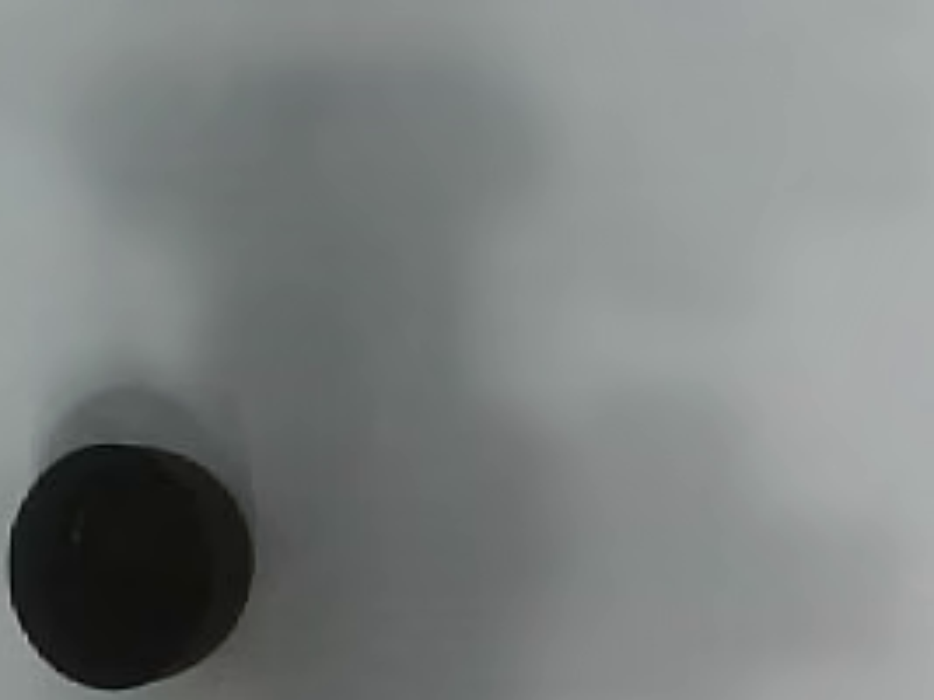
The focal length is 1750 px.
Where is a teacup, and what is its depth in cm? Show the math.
Pixel: (131, 565)
Edge pixels: (8, 567), (253, 567)
Span in pixels = 253 − 8 = 245 px
True span ≈ 4.7 cm
Distance = focal length × true span ÷ span in pixels = 1750 × 4.7 ÷ 245 = 33.6 cm
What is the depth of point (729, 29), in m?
0.322
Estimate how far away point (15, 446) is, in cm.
36.9
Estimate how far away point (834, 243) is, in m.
0.317
